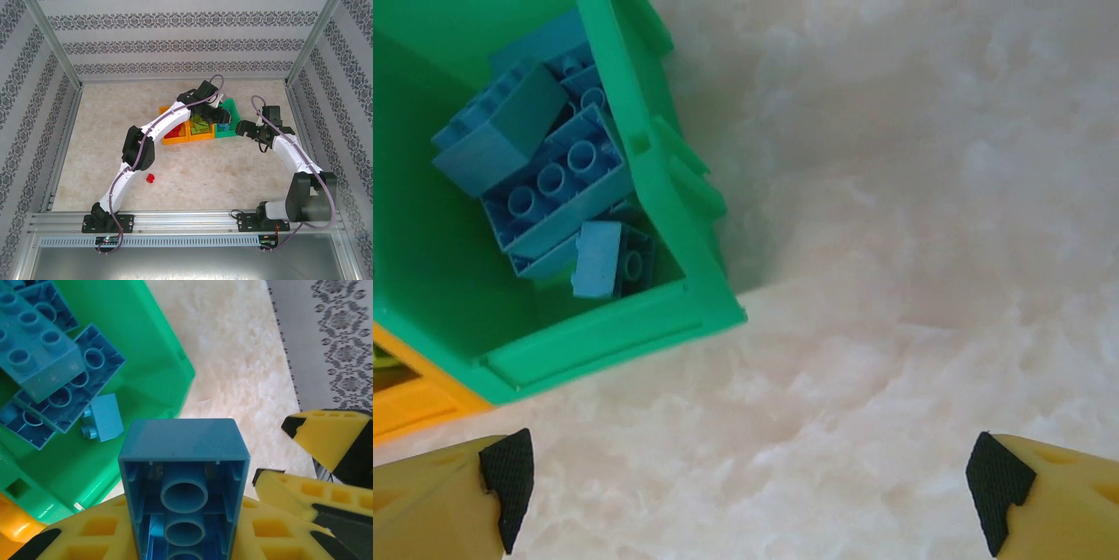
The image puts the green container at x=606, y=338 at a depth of 0.179 m.
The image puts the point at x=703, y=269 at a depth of 0.158 m.
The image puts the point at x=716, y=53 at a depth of 0.222 m.
